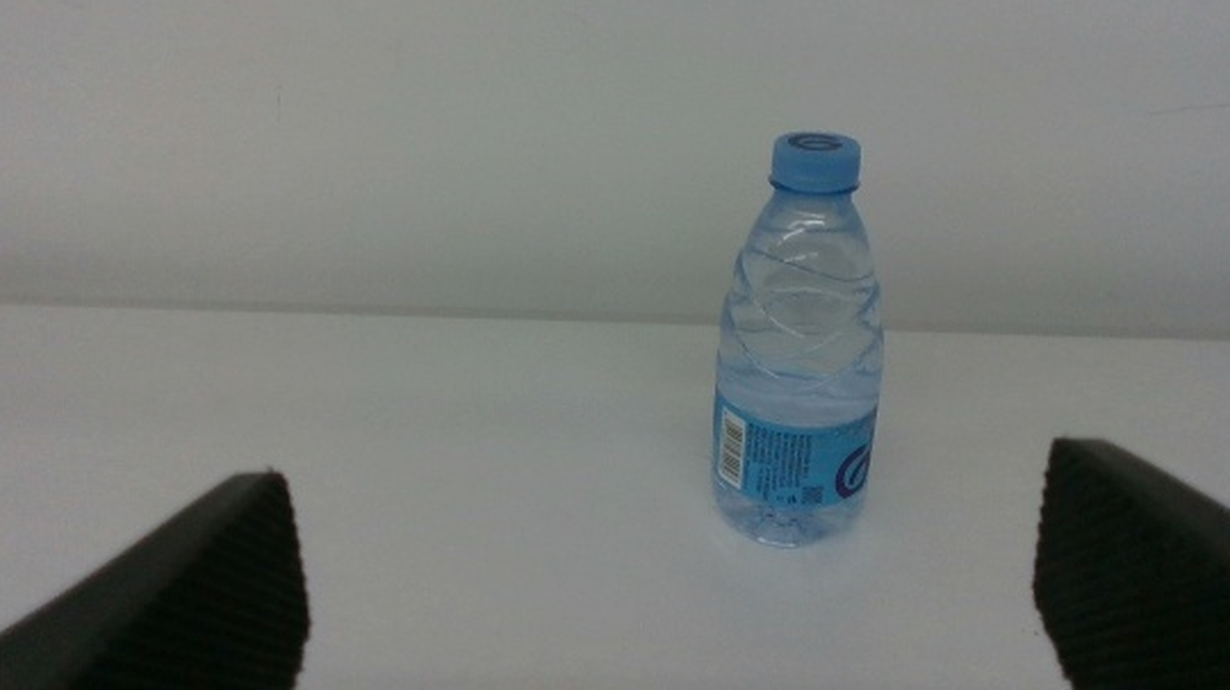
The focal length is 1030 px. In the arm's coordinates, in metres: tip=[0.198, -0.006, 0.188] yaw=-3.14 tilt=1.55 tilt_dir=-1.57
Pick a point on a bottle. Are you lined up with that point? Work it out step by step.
Bottle: at (800, 356)
Going straight down, the gripper lands: below the image
Offset right in the image ≈ 0.057 m
Offset up in the image ≈ 0.238 m
Image right, in the arm's axes = (cos(yaw), sin(yaw)) = (cos(-3.14), sin(-3.14)) = (-1.000, -0.002)
Image up, in the arm's axes = (-sin(yaw), cos(yaw)) = (0.002, -1.000)
Move = offset right × image right + offset up × image up = 0.057 × (-1.000, -0.002) + 0.238 × (0.002, -1.000) = (-0.057, -0.238) m
Target = tip + move = (0.198, -0.006) + (-0.057, -0.238) = (0.141, -0.244) m
Length of the move = √((-0.057)² + (-0.238)²) = 0.245 m
Lined up (within 0.02 m)? 0.245 ≥ 0.02, so no
